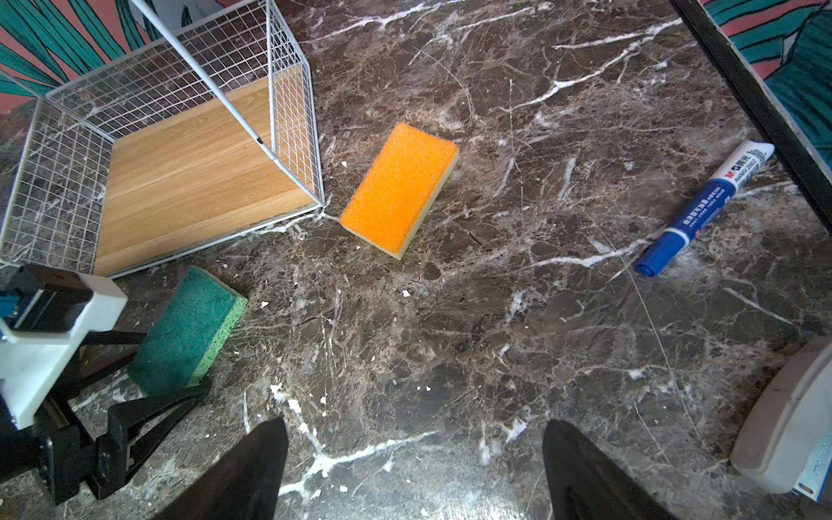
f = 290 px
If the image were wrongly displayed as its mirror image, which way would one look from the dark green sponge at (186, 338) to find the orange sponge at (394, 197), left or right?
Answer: Left.
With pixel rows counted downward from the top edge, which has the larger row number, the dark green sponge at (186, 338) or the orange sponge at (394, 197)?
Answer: The dark green sponge.
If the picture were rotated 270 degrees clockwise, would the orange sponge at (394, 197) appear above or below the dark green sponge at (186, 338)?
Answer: Above.
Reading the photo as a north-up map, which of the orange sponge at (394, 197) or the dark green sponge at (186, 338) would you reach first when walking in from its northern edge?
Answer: The orange sponge.
